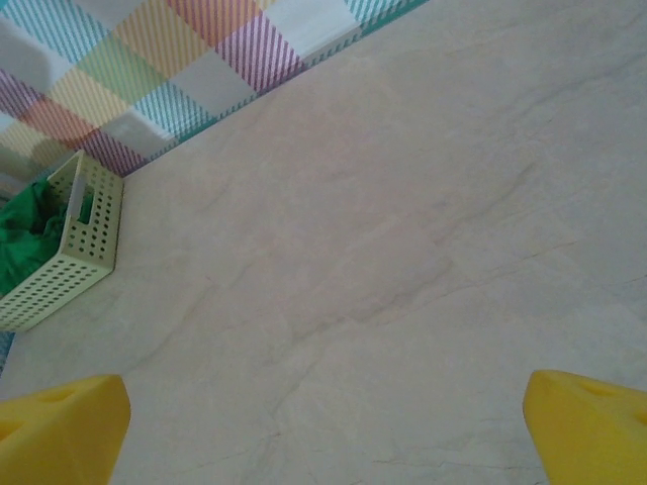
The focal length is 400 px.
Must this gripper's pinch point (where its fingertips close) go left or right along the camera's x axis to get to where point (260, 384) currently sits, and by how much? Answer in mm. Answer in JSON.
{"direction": "left", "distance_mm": 55}

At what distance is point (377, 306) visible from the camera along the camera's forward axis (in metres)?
0.33

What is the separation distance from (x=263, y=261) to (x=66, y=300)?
40.1 centimetres

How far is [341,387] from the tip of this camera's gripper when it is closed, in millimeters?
238

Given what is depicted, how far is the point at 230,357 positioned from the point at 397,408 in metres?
0.18

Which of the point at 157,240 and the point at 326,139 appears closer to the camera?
the point at 326,139

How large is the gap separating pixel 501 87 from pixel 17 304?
69.5 centimetres

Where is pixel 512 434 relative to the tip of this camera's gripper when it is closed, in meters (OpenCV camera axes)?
(0.117, 0.082, 0.148)

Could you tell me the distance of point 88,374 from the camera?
1.737ft

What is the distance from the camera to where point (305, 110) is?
47.7 cm

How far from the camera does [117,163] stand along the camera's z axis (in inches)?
28.18

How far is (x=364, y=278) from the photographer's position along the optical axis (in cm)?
34.2

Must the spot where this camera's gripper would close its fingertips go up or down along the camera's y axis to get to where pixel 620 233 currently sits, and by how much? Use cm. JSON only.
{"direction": "up", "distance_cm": 4.1}

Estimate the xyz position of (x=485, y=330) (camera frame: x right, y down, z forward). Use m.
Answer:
(0.115, 0.060, 0.272)

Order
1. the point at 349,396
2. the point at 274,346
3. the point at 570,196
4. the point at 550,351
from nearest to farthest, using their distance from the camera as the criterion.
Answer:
the point at 550,351
the point at 570,196
the point at 349,396
the point at 274,346

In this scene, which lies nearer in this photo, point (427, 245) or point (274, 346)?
point (427, 245)

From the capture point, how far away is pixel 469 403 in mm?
260

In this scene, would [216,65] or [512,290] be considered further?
[216,65]

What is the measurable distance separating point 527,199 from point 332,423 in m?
0.23

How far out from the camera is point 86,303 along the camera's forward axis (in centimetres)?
60.7

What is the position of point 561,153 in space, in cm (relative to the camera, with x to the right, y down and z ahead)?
(17.7, -6.6, 28.7)

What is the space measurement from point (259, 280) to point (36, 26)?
0.42 m

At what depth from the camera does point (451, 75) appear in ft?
1.22

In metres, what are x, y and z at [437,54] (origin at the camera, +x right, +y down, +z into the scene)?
(0.118, -0.189, 0.392)

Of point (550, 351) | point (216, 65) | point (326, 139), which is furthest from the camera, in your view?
point (216, 65)

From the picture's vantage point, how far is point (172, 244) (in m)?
0.53

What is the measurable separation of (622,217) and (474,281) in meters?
0.10
